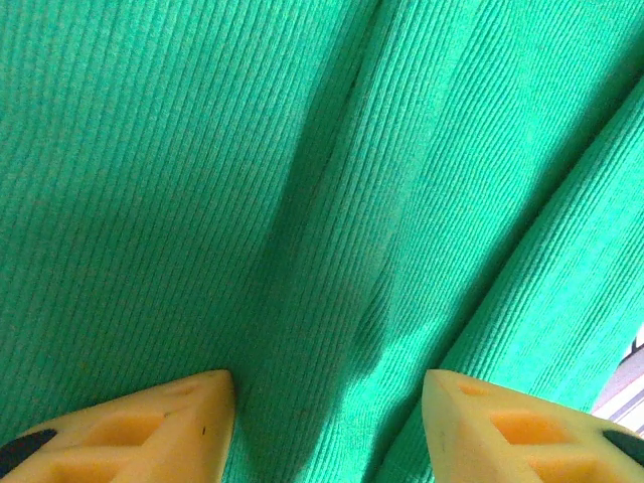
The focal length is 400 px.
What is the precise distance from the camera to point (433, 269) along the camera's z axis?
0.10 meters

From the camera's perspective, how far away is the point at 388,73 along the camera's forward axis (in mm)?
75

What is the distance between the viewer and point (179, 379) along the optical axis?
83 millimetres

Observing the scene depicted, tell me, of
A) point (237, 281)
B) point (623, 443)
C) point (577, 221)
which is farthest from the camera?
point (577, 221)

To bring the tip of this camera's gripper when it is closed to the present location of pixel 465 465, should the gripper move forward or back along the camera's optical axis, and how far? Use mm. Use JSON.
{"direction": "back", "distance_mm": 24}

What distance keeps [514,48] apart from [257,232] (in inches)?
2.82

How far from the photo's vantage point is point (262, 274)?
0.276ft

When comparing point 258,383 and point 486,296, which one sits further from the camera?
point 486,296

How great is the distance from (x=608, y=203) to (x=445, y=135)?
0.180ft

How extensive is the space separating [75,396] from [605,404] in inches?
8.35

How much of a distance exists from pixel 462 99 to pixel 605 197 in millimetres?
52

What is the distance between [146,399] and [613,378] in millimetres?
195

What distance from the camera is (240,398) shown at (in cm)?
9.1

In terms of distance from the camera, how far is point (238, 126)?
7.3 cm

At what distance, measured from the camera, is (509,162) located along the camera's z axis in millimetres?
98

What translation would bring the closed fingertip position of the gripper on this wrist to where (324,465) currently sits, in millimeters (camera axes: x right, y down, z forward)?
(0, 19, 2)

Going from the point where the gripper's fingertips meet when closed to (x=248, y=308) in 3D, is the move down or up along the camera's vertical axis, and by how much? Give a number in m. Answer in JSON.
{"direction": "up", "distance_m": 0.020}

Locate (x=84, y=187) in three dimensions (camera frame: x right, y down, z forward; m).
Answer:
(-0.040, -0.010, 0.067)

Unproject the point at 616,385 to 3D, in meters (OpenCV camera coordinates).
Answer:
(0.135, 0.065, 0.180)

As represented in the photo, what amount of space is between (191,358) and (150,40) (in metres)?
0.06

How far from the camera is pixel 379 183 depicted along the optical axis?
0.08m

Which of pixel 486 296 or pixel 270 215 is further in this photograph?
pixel 486 296

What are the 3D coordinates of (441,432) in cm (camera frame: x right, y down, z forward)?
(2.5, 3.9, 8.2)

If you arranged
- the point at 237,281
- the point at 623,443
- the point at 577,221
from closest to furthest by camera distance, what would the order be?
the point at 623,443, the point at 237,281, the point at 577,221

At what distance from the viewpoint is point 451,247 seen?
10.0 centimetres

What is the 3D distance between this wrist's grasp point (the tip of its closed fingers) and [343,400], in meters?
0.006
